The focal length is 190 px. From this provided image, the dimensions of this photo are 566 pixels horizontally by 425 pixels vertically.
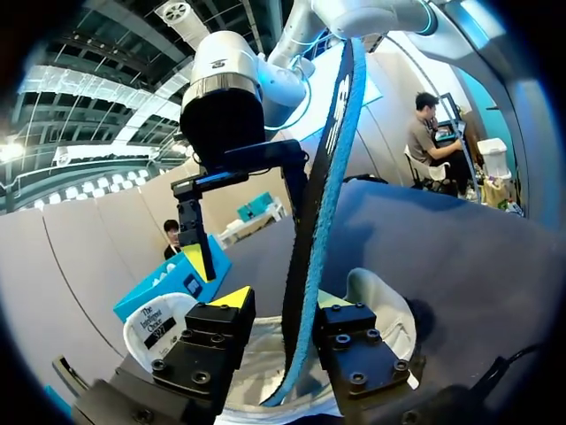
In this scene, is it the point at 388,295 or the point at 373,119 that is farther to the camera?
the point at 373,119

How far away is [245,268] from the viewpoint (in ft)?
1.870

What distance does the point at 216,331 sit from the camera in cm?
6.9

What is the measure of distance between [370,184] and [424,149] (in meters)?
1.229

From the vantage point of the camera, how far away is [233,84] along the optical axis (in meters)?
0.105

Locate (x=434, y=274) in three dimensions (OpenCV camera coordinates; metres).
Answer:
(0.200, 0.075, 0.174)

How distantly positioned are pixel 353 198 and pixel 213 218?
92.67 inches

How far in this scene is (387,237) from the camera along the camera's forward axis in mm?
317

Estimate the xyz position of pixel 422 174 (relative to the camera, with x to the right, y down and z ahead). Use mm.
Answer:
(1441, -431, 1479)

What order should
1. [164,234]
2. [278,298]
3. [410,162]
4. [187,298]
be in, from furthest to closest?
[164,234]
[410,162]
[278,298]
[187,298]

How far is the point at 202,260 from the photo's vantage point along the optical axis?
0.150 m

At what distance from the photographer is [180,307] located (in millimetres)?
120

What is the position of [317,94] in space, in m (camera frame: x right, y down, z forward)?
(0.351, -1.174, 1.489)

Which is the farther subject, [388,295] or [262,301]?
[262,301]

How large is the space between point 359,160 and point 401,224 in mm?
1848

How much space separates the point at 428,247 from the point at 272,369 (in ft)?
0.893

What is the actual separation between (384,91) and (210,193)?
8.717 feet

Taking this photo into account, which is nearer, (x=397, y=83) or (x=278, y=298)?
(x=278, y=298)

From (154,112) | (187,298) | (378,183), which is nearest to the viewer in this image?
(187,298)

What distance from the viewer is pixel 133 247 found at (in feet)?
5.314

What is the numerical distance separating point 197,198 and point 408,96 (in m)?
2.539

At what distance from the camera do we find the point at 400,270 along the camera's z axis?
22.6 centimetres

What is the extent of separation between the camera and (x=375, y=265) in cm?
27.3
